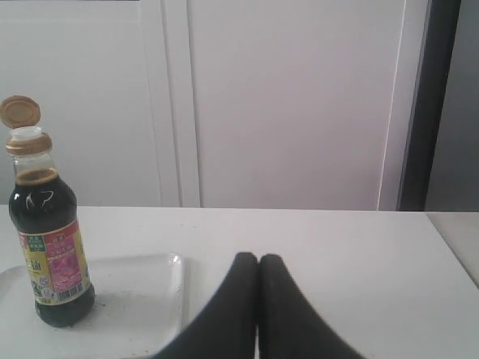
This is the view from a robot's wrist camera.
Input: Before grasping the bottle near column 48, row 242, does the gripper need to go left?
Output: yep
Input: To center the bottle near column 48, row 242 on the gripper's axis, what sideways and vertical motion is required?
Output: The gripper should go 22.1 cm left and 14.3 cm down.
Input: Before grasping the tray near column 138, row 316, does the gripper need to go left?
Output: yep
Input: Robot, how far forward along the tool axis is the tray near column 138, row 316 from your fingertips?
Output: The tray near column 138, row 316: 30.4 cm.
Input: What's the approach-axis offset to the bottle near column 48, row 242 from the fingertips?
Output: Around 28.1 cm forward.
